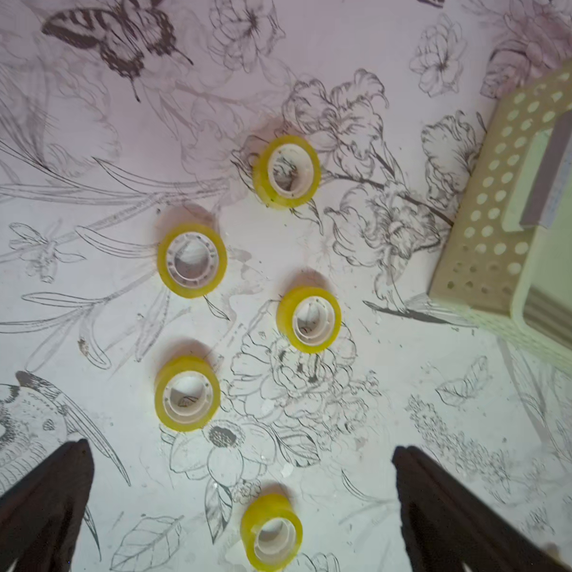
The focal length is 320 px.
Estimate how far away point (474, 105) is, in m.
0.293
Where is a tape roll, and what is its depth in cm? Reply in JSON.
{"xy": [287, 168], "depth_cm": 25.0}
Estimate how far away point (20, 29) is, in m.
0.195
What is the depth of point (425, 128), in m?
0.281
